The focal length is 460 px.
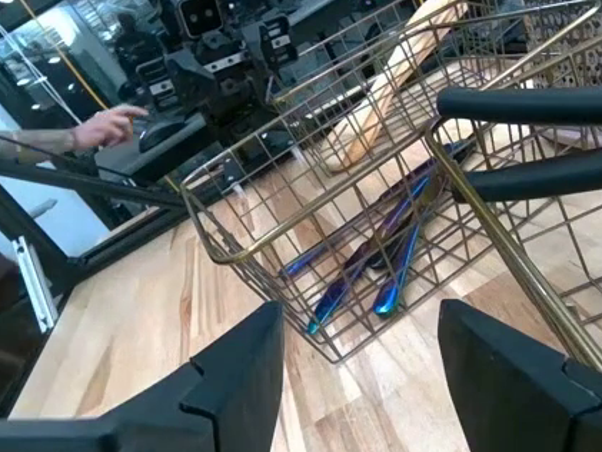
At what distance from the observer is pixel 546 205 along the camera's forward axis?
0.34m

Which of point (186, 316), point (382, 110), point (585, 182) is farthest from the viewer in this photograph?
point (382, 110)

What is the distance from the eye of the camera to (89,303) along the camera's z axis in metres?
0.66

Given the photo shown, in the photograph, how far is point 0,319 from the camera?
77.5 centimetres

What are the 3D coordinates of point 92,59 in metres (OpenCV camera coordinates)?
(-1.583, -1.267, 3.616)

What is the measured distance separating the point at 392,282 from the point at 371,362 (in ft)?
0.22

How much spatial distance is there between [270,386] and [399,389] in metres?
0.21

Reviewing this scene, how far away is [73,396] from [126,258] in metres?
0.31

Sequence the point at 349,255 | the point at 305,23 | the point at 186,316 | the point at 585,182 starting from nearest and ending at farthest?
the point at 585,182 → the point at 349,255 → the point at 186,316 → the point at 305,23

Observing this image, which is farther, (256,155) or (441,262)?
(256,155)

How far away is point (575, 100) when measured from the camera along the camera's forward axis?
157mm

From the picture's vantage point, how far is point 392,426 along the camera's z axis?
25.3 cm

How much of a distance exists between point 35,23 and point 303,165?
11.905 feet

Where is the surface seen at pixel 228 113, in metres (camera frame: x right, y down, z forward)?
(-0.104, -0.162, 0.679)

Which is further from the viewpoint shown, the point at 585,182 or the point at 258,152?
the point at 258,152

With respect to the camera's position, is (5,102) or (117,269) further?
(5,102)

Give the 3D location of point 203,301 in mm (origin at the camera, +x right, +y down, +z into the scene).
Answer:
(-102, 80, 493)

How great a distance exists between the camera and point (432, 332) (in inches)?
11.57

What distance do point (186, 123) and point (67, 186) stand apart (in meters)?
0.43

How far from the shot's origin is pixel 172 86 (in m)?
0.53

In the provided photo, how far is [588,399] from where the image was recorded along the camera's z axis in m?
0.06

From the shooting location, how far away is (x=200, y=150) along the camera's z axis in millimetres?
1103

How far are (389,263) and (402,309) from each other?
1.50 inches
